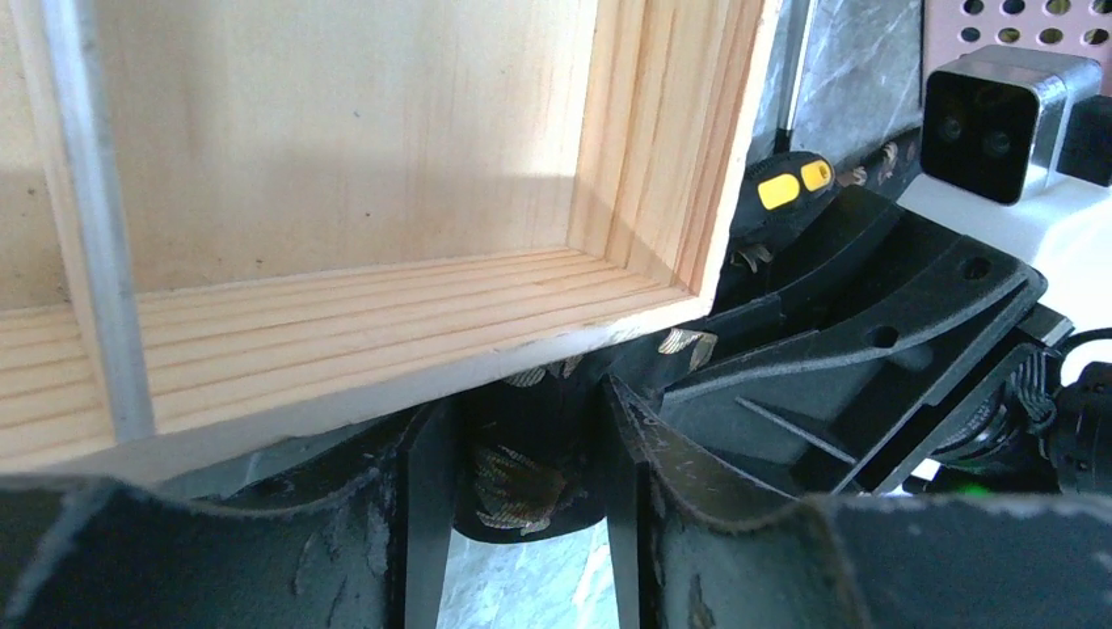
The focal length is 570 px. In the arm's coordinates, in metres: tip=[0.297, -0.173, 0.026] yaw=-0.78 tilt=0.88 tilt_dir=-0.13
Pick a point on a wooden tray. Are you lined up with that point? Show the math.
Wooden tray: pixel (430, 176)
Spot straight below the gripper: (531, 384)
Gap right in the picture ≈ -0.019 m
Gap up in the picture ≈ 0.055 m
Picture right, in the arm's axes = (cos(yaw), sin(yaw)) = (cos(-0.78), sin(-0.78)) = (0.711, -0.703)
Picture up, in the arm's axes = (-sin(yaw), cos(yaw)) = (0.703, 0.711)
Move = gap right × picture right + gap up × picture up = -0.019 × (0.711, -0.703) + 0.055 × (0.703, 0.711) = (0.025, 0.052) m
Target = tip + move = (0.297, -0.173) + (0.025, 0.052) = (0.322, -0.121) m
Length of the move = √(0.025² + 0.052²) = 0.058 m
Lined up (within 0.02 m)? 0.058 ≥ 0.02, so no
